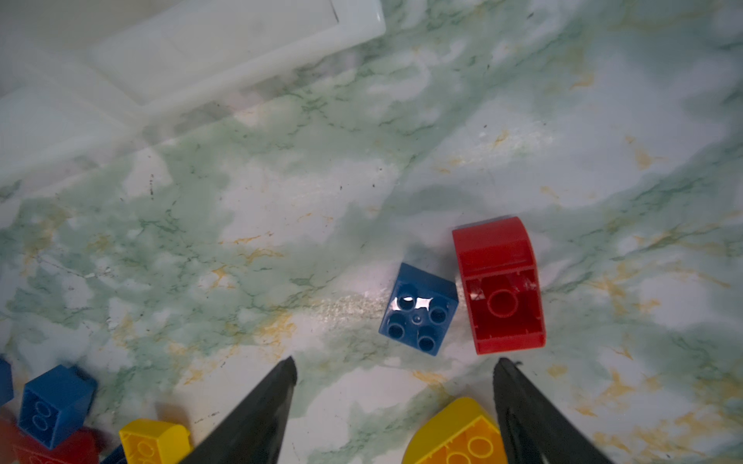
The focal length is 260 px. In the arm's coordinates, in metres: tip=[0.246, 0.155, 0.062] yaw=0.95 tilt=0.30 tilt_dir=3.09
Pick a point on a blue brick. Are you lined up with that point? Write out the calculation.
Blue brick: pixel (417, 308)
Going straight down, the gripper lands at: (400, 318)
Error right in the picture ≈ 0.008 m
Error up in the picture ≈ 0.003 m
Picture right, in the arm's axes = (cos(yaw), sin(yaw)) = (cos(0.95), sin(0.95)) = (0.582, 0.813)
Picture up, in the arm's axes = (-sin(yaw), cos(yaw)) = (-0.813, 0.582)
Move = error right · picture right + error up · picture up = 0.008 · (0.582, 0.813) + 0.003 · (-0.813, 0.582) = (0.002, 0.008) m
Goal = tip + move = (0.246, 0.155) + (0.002, 0.008) = (0.248, 0.163) m
Distance to move = √(0.002² + 0.008²) = 0.008 m
Lined up (within 0.02 m)? 0.008 < 0.02, so yes
